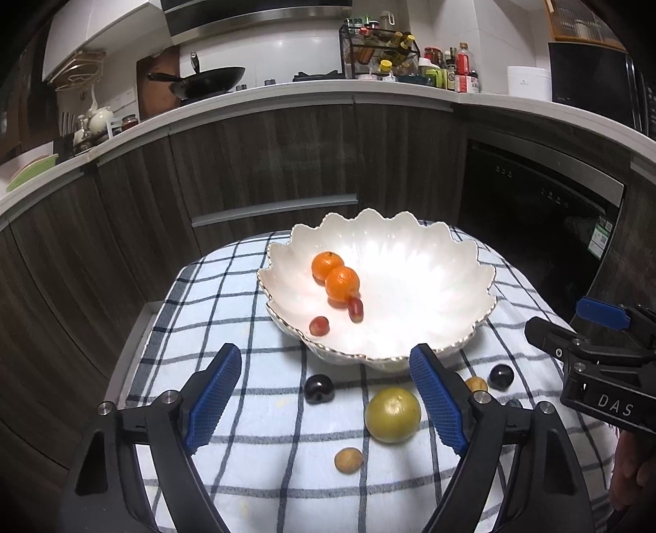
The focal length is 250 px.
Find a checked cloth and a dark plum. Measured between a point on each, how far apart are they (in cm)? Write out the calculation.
Checked cloth: pixel (254, 414), depth ≈ 20.8 cm
Dark plum: pixel (319, 389), depth ≈ 21.2 cm
Difference in the image plane ≈ 6.8 cm
Depth difference = 21.2 − 20.8 = 0.4 cm
Total distance = √(difference in the image plane² + depth difference²) = √(6.8² + 0.4²) = 6.8 cm
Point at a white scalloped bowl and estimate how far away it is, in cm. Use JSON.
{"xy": [431, 262], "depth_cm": 34.9}
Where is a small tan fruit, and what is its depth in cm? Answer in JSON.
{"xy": [349, 460], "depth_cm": 15.6}
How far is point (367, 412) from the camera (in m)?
0.181
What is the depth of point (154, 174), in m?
0.650
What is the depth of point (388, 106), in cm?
63.3
